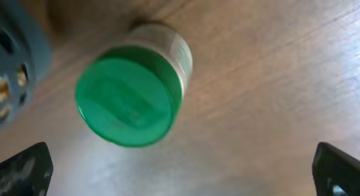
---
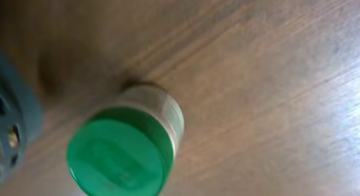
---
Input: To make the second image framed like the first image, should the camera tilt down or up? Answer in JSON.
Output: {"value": "down"}
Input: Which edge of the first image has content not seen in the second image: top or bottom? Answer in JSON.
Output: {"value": "bottom"}
